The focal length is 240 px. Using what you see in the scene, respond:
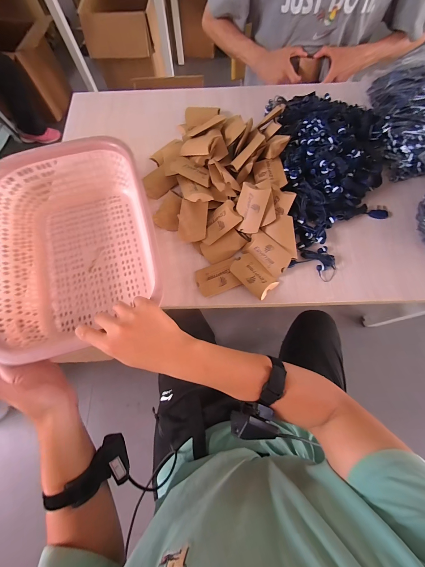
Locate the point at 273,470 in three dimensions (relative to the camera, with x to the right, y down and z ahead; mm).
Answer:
(90, 275, 354)

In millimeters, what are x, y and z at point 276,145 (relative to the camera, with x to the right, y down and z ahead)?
(122, -264, 462)

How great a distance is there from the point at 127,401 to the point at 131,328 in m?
0.450

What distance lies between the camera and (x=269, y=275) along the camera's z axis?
457 mm

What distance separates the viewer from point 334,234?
0.486 metres

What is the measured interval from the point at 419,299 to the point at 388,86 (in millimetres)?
460

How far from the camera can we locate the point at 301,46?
2.065 feet

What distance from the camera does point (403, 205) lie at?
0.492m

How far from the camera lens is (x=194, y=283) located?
1.523 feet

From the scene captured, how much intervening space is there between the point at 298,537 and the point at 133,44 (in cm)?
188.0

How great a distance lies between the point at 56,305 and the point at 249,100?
0.662 m

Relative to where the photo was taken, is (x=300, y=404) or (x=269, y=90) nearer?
(x=300, y=404)

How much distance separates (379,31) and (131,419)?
121.1 centimetres

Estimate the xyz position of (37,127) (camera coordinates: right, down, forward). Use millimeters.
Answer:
(-1125, -1002, 1549)

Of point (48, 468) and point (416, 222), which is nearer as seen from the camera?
point (48, 468)

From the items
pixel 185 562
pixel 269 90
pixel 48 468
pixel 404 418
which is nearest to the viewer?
pixel 185 562

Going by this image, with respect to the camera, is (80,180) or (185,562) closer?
(185,562)

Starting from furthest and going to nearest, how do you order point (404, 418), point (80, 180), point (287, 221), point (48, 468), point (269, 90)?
point (404, 418)
point (269, 90)
point (80, 180)
point (287, 221)
point (48, 468)

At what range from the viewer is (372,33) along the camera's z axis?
630 millimetres

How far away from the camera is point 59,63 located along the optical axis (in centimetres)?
154.9

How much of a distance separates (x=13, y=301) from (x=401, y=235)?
71.8 centimetres

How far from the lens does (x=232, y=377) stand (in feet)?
1.082

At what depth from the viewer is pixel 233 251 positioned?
47.5cm
